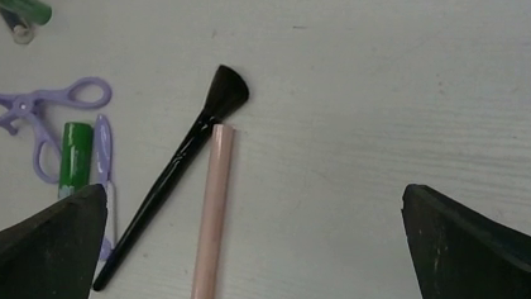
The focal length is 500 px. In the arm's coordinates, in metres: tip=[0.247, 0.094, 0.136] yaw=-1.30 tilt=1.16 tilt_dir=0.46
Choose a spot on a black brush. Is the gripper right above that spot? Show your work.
Black brush: at (173, 174)
Spot straight below the gripper: (358, 227)
Gap right in the image: about -0.117 m
Gap up in the image: about 0.038 m
Image right, in the arm's axes = (cos(yaw), sin(yaw)) = (cos(-1.30), sin(-1.30)) = (0.267, -0.964)
Image up, in the arm's axes = (-sin(yaw), cos(yaw)) = (0.964, 0.267)
Move = gap right * image right + gap up * image up = -0.117 * (0.267, -0.964) + 0.038 * (0.964, 0.267) = (0.005, 0.123) m
Goal = tip + move = (0.247, 0.094) + (0.005, 0.123) = (0.252, 0.217) m
Length of the move = sqrt(0.005^2 + 0.123^2) = 0.123 m
Lined up (within 0.02 m)? 0.123 >= 0.02, so no
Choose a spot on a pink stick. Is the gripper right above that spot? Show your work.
Pink stick: at (210, 232)
Spot straight below the gripper: (358, 227)
Gap right in the image: about -0.090 m
Gap up in the image: about -0.001 m
Image right, in the arm's axes = (cos(yaw), sin(yaw)) = (cos(-1.30), sin(-1.30)) = (0.267, -0.964)
Image up, in the arm's axes = (-sin(yaw), cos(yaw)) = (0.964, 0.267)
Move = gap right * image right + gap up * image up = -0.090 * (0.267, -0.964) + (-0.001) * (0.964, 0.267) = (-0.025, 0.086) m
Goal = tip + move = (0.247, 0.094) + (-0.025, 0.086) = (0.222, 0.180) m
Length of the move = sqrt((-0.025)^2 + 0.086^2) = 0.090 m
Lined up (within 0.02 m)? 0.090 >= 0.02, so no
